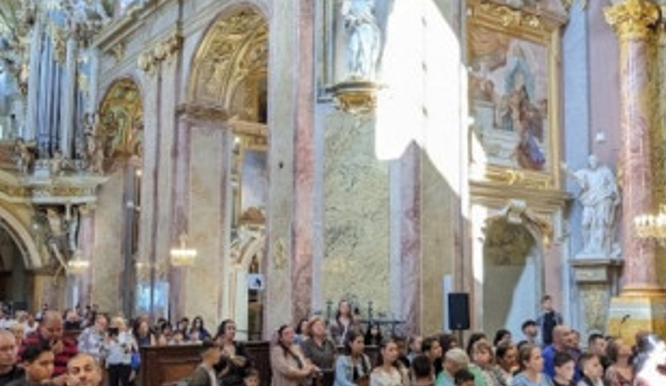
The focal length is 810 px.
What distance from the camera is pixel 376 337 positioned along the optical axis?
997cm

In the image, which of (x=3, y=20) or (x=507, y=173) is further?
(x=3, y=20)

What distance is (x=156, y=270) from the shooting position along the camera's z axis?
1585 cm

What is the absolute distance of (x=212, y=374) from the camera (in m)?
6.25

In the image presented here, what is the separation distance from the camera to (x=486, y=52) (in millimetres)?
12621

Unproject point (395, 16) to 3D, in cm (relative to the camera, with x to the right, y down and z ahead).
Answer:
(88, -246, 1131)

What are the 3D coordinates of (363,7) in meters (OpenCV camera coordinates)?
(0.43, -2.60, 11.42)

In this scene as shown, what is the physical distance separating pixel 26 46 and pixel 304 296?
1438cm

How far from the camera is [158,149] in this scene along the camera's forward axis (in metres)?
16.3

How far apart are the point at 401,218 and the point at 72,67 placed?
1273 centimetres

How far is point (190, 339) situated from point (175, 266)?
103 inches

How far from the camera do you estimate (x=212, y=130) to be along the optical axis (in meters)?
16.0

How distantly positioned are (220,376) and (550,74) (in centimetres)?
870

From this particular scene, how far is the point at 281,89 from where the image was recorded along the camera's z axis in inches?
471

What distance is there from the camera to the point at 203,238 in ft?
51.0

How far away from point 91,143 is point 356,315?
12.0 metres

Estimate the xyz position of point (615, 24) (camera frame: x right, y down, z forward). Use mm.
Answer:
(4364, -2593, 12425)

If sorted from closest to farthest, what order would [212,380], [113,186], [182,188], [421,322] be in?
[212,380] → [421,322] → [182,188] → [113,186]

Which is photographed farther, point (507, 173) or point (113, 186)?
point (113, 186)

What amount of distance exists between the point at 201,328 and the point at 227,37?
18.4 ft

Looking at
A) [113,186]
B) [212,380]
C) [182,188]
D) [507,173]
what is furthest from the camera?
[113,186]

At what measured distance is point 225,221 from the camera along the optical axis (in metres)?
15.9

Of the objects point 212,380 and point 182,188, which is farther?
point 182,188
